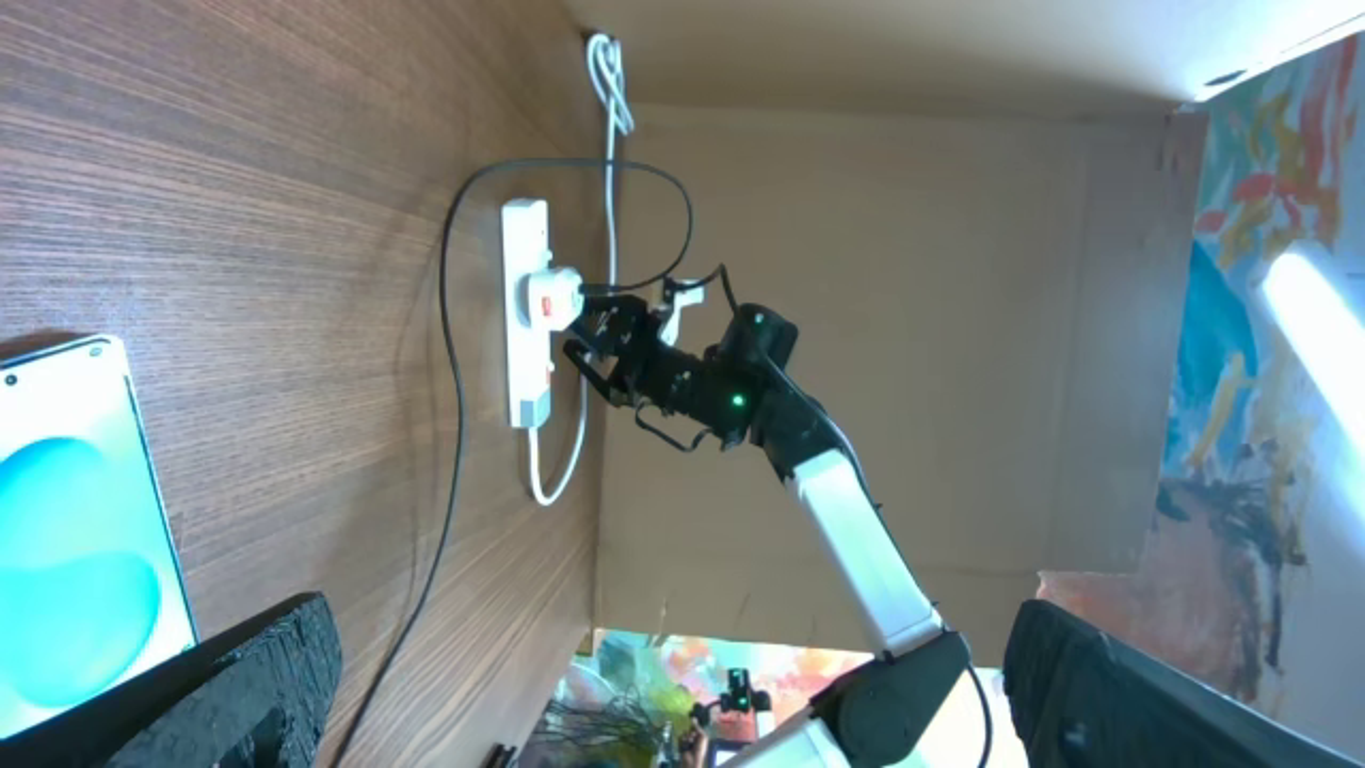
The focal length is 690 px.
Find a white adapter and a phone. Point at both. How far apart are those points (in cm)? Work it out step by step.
White adapter: at (542, 299), depth ≈ 58.3 cm
Phone: at (97, 621), depth ≈ 23.2 cm
Difference in the image plane ≈ 17.2 cm
Depth difference = 58.3 − 23.2 = 35.1 cm
Total distance = √(difference in the image plane² + depth difference²) = √(17.2² + 35.1²) = 39.1 cm
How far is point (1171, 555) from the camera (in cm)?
227.1
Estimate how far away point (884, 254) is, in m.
0.95
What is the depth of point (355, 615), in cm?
40.3
